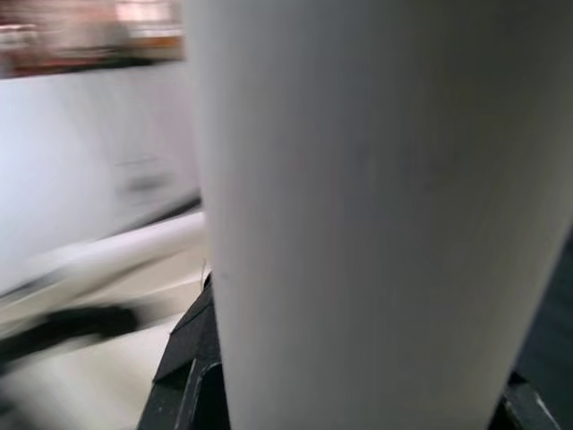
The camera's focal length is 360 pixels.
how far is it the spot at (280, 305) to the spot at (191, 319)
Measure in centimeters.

3.1

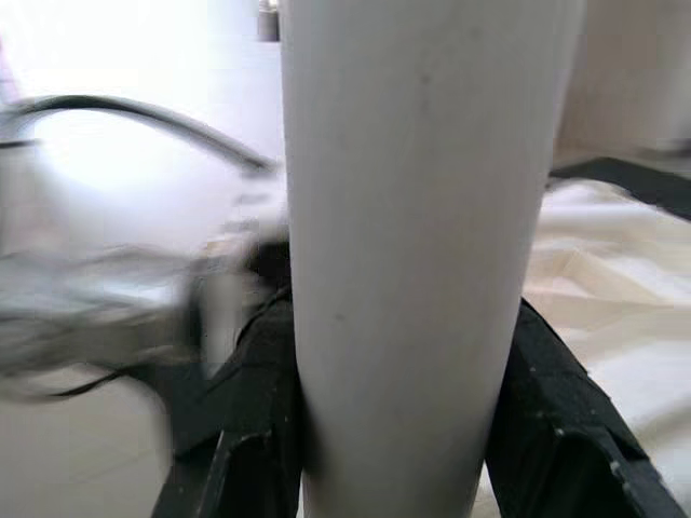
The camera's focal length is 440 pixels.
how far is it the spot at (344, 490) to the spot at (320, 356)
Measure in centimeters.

2.4

